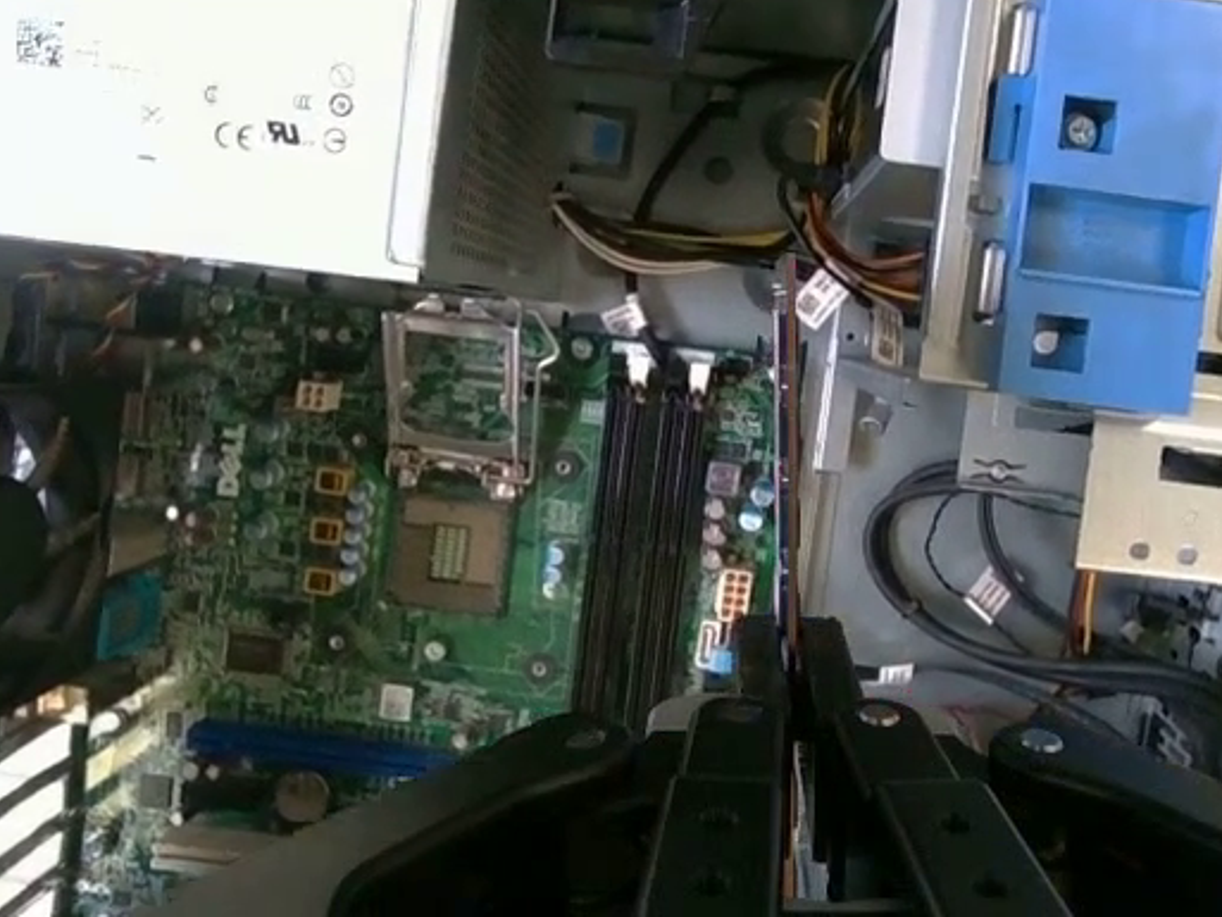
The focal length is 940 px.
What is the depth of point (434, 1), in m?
0.197
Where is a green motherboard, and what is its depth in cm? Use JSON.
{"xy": [248, 563], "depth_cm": 34.3}
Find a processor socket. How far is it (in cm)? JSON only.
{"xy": [458, 551], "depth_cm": 34.1}
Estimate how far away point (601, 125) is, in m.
0.346
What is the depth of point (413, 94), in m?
0.197
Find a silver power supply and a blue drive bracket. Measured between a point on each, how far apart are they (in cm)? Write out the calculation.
Silver power supply: at (196, 72), depth ≈ 19.6 cm
Blue drive bracket: at (1106, 206), depth ≈ 19.0 cm
Gap in the image plane ≈ 19.1 cm
Depth gap = 19.6 - 19.0 = 0.6 cm
Total distance = √(gap in the image plane² + depth gap²) = √(19.1² + 0.6²) = 19.1 cm
